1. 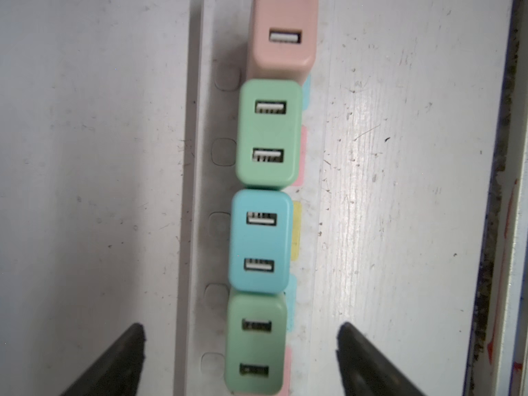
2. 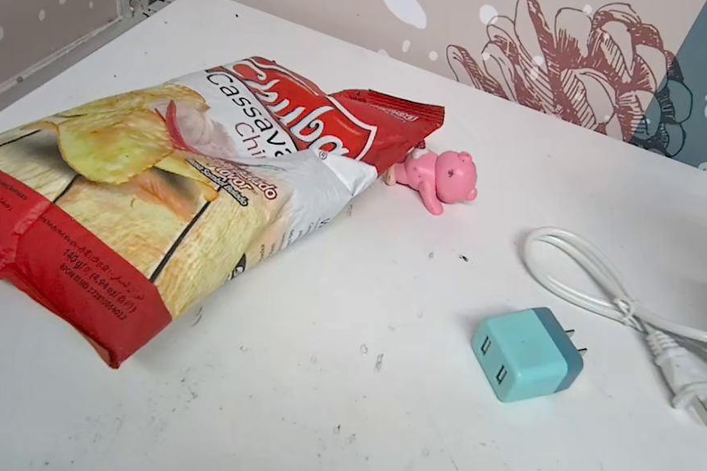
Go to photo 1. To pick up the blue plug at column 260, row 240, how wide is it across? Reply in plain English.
Around 1.0 in, I'd say.
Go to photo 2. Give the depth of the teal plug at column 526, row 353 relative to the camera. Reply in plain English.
The depth is 11.5 in.
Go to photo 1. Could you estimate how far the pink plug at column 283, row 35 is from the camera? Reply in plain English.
Around 3.6 in.
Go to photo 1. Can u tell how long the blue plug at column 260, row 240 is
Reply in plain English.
1.6 in, roughly.
